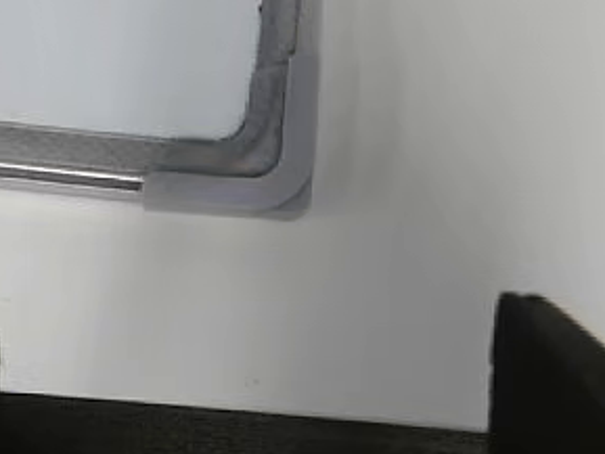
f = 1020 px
depth of pixel (84,97): 11.6 inches
depth reading for pixel (153,291): 11.5 inches
point-to-point distance pixel (153,291)–pixel (84,97): 2.4 inches
sensor-to-pixel (467,365) distance: 11.7 inches
estimated 3D distance, pixel (323,63) to pixel (467,365): 3.8 inches
